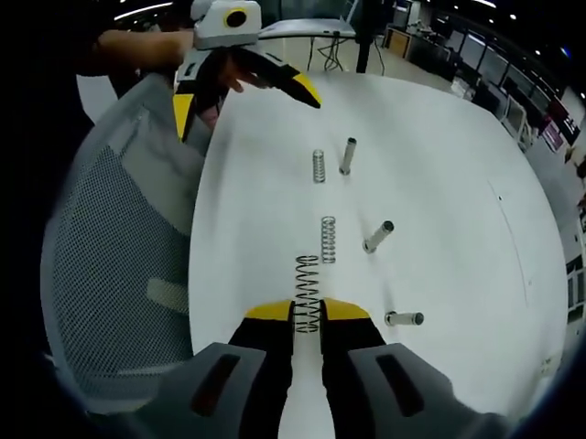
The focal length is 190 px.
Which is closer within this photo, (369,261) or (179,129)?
(179,129)

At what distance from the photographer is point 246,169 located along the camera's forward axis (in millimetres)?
268

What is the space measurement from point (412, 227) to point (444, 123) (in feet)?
1.241

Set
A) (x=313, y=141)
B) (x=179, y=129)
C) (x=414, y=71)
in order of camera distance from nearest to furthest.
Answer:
(x=179, y=129) → (x=313, y=141) → (x=414, y=71)

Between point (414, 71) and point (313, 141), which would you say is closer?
point (313, 141)

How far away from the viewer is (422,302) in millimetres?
180

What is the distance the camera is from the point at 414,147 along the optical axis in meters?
0.301

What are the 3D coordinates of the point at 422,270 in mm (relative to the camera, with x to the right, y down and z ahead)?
(149, 65, 198)

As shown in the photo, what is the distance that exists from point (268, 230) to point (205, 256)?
8.3 centimetres

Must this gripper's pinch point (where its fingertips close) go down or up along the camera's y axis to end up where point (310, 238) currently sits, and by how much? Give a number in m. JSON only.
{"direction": "up", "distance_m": 0.038}

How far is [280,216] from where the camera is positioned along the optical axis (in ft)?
0.761

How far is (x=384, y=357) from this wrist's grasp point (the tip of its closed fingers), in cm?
8.2

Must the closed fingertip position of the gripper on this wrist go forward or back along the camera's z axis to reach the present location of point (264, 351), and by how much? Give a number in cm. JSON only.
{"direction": "back", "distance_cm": 7.0}

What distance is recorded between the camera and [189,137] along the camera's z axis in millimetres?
274

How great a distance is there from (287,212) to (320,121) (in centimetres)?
20.0

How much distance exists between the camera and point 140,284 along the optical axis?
16.8 centimetres

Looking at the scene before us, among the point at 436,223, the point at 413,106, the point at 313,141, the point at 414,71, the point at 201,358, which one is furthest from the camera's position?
the point at 414,71

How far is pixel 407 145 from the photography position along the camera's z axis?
302mm

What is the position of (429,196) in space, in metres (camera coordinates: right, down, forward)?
(0.197, -0.032, 0.250)

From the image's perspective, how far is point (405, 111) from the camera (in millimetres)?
366

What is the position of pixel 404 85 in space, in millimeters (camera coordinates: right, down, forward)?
(332, -424, 453)

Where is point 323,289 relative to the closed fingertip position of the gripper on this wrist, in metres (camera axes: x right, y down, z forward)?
(0.020, 0.014, 0.067)

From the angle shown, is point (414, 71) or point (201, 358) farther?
point (414, 71)

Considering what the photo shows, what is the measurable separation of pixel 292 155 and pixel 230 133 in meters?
0.132

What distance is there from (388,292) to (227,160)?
286mm

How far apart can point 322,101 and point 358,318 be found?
41.6 cm

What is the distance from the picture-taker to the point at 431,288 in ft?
0.612
